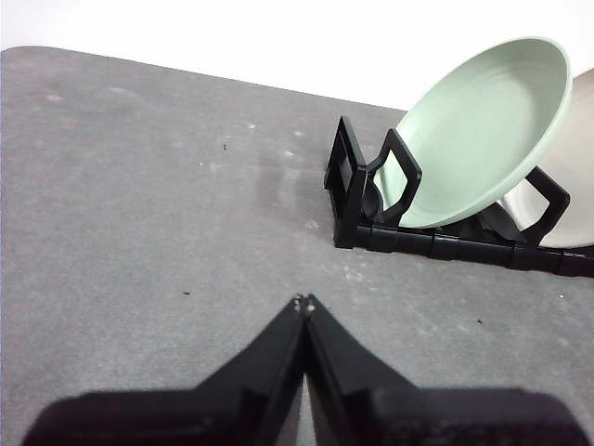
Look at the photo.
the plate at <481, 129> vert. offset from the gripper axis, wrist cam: 0.016 m up
